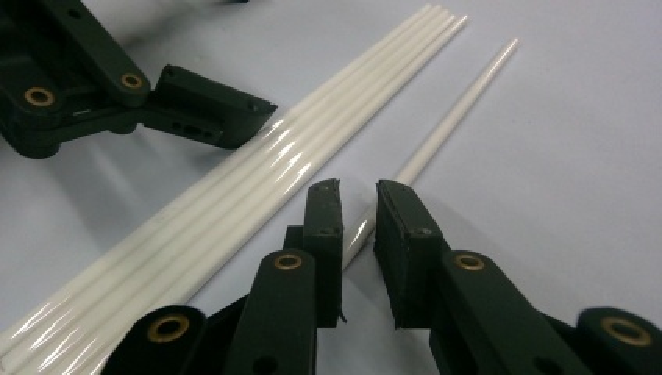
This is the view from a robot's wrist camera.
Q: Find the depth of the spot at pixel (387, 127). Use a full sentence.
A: The picture puts the spot at pixel (387, 127) at a depth of 131 mm.
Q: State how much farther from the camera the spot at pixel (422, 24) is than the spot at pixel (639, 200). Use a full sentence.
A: Taking the spot at pixel (639, 200) as the reference, the spot at pixel (422, 24) is farther away by 44 mm.
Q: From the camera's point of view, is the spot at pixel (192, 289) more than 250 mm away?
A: Nope.
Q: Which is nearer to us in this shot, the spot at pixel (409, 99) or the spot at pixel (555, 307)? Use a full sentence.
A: Between the spot at pixel (409, 99) and the spot at pixel (555, 307), the one more in the foreground is the spot at pixel (555, 307).
